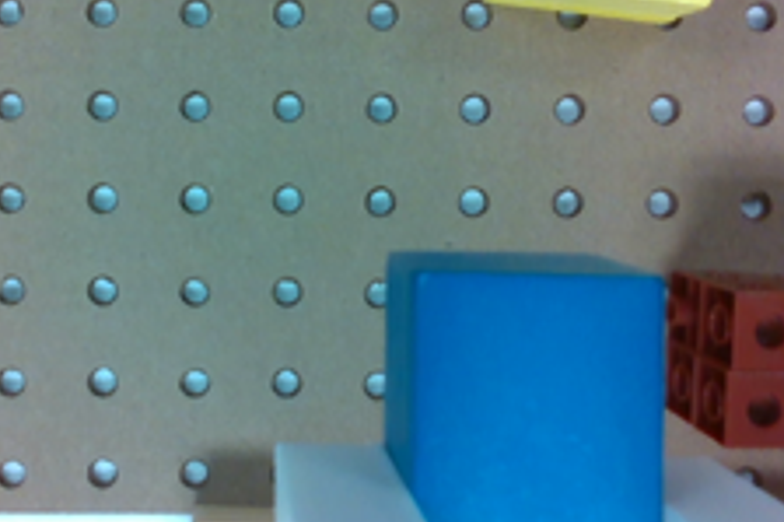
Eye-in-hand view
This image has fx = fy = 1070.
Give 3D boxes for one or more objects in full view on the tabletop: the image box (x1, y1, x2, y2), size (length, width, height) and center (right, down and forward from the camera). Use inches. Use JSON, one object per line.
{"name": "red block", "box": [668, 273, 704, 350], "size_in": [0.7, 0.2, 0.6], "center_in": [3.0, 0.5, 11.8]}

